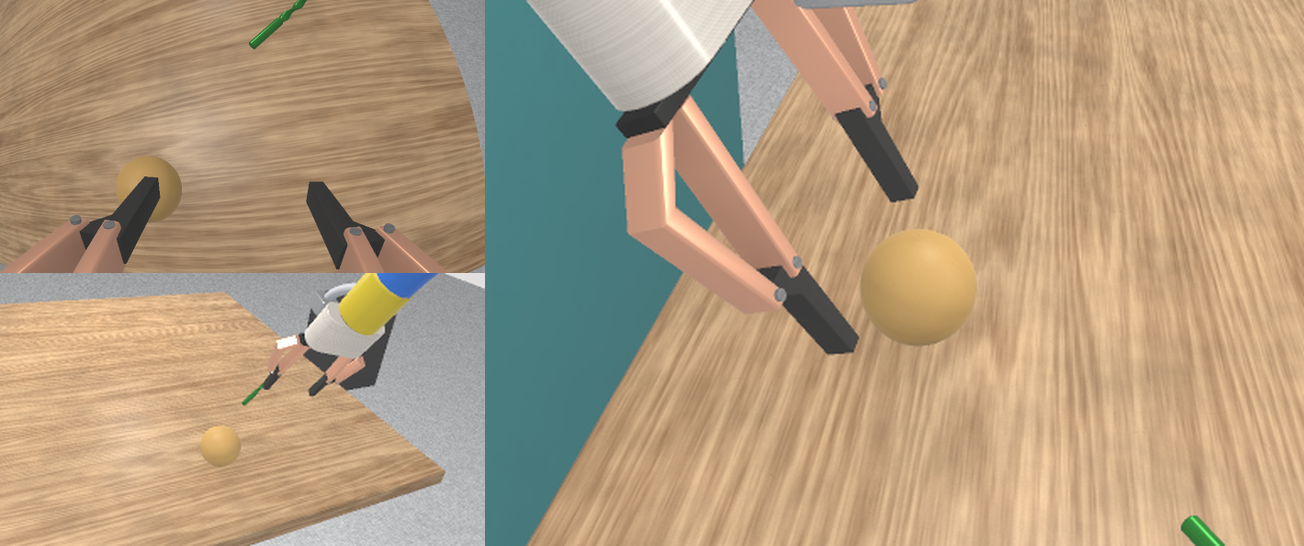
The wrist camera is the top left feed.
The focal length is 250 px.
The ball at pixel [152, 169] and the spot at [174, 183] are 2.4 centimeters apart.
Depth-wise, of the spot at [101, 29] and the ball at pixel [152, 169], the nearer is the ball at pixel [152, 169].
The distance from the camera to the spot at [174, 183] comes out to 22.5 centimeters.
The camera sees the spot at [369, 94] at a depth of 24.2 centimeters.
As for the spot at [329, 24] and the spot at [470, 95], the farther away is the spot at [470, 95].
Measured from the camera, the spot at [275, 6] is 28.2 centimeters away.
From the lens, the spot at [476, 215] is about 19.0 centimeters away.
